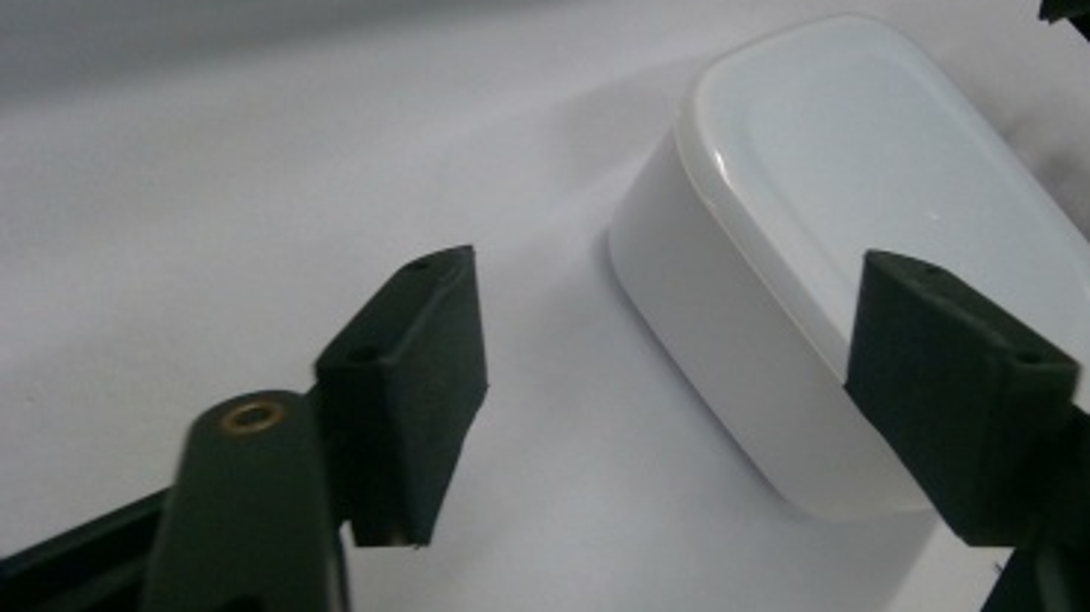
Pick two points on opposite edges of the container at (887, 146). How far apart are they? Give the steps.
Real size ≈ 11.9 cm
Opposite edges: (701, 392), (1008, 152)
Apparent size = √((1008 - 701)² + (392 - 152)²) = 390 px
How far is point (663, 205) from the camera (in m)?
0.16
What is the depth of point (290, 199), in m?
0.16
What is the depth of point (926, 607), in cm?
19.1
